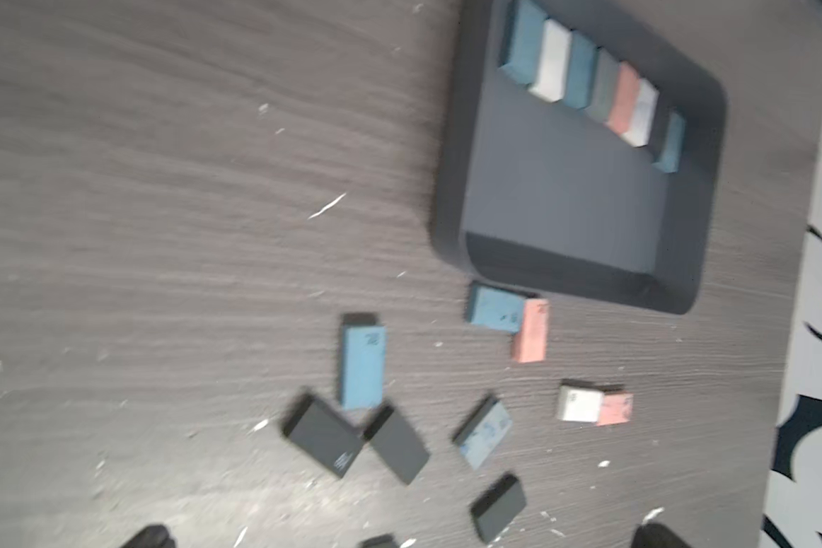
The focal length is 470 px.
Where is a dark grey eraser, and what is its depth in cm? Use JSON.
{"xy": [502, 502], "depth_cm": 34.9}
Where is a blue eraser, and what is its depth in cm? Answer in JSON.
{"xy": [365, 340], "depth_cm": 27.5}
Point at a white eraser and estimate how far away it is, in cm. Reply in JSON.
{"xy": [549, 86], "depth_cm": 33.1}
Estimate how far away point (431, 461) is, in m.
0.320
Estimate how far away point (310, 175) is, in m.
0.258
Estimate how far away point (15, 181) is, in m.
0.191
